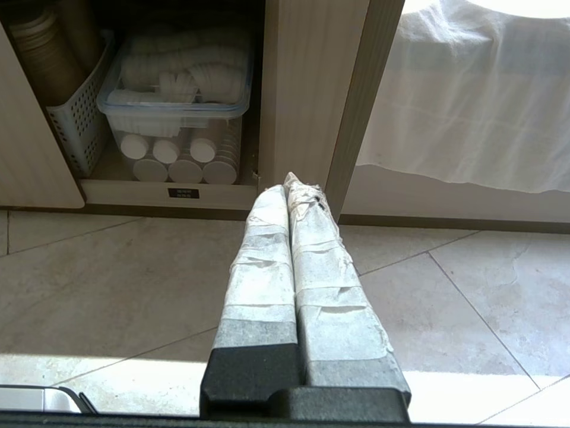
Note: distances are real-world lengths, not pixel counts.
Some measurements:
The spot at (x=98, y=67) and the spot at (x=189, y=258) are 49 centimeters apart.
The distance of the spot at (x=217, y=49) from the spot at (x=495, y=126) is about 62 centimeters.
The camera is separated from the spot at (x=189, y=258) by 87 centimeters.
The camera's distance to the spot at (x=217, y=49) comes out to 90 centimeters.
